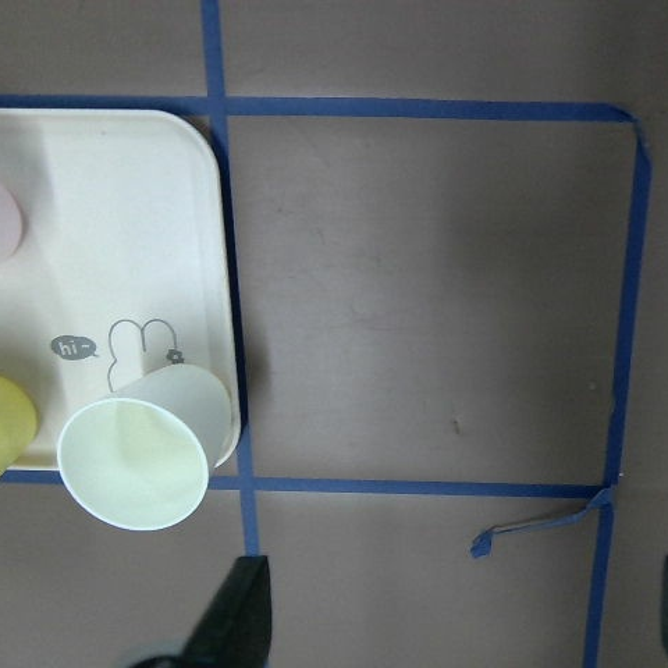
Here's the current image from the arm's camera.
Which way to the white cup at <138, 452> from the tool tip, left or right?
Left
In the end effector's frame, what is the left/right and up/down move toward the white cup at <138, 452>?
Left: 0.185m / down: 0.038m
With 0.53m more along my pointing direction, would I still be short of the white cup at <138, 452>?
Nope
